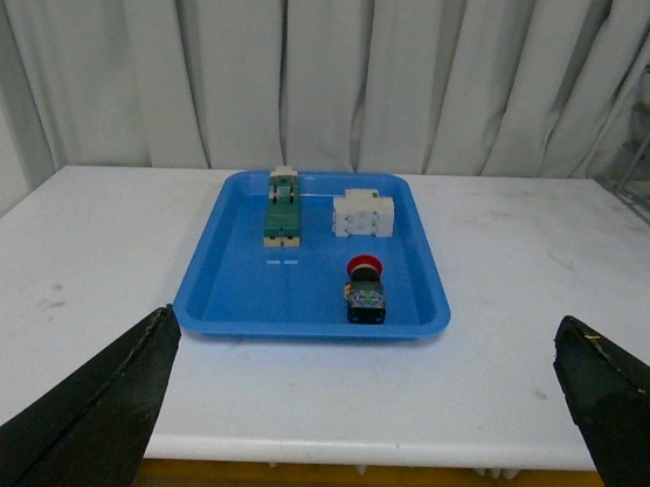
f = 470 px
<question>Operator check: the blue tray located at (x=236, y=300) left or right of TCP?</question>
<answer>For the blue tray located at (x=236, y=300), it's left.</answer>
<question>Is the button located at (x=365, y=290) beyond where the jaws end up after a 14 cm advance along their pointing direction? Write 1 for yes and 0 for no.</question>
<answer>1</answer>
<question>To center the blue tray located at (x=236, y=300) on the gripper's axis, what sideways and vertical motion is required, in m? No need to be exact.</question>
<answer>Go 0.09 m left and 0.26 m down.</answer>
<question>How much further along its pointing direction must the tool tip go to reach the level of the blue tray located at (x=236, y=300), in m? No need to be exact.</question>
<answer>Close to 0.31 m.</answer>
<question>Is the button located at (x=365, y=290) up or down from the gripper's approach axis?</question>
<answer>Shift down.</answer>
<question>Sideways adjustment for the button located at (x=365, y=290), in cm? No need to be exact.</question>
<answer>Maybe 4 cm right.</answer>
